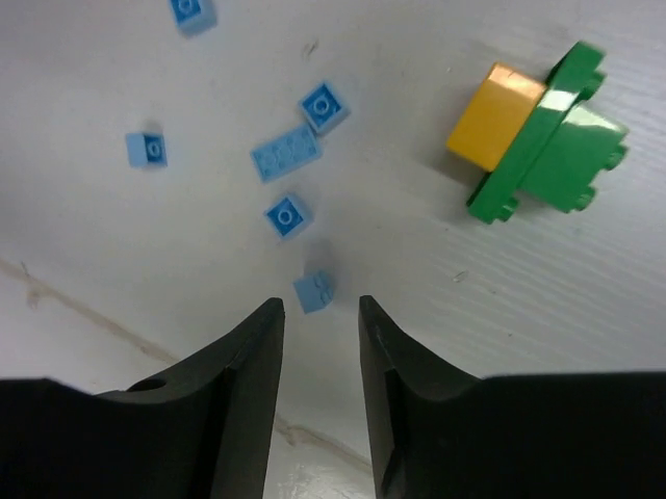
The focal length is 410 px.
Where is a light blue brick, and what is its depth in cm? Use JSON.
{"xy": [195, 16], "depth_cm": 18.0}
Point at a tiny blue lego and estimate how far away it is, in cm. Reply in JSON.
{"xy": [325, 109], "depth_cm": 17.8}
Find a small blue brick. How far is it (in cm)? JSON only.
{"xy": [297, 148], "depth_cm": 18.6}
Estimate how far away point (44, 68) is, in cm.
21.8
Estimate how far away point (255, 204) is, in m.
0.200
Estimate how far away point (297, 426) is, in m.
0.216
